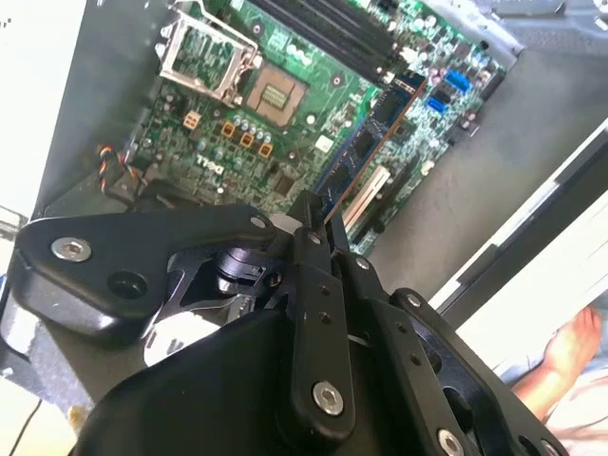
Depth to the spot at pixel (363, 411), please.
0.070 m
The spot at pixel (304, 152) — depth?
0.344 m
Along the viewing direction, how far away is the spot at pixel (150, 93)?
0.319 m
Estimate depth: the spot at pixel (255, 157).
0.345 m
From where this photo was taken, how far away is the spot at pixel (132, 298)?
0.068 m
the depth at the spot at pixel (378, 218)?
0.376 m
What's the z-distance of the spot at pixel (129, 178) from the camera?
0.310 m
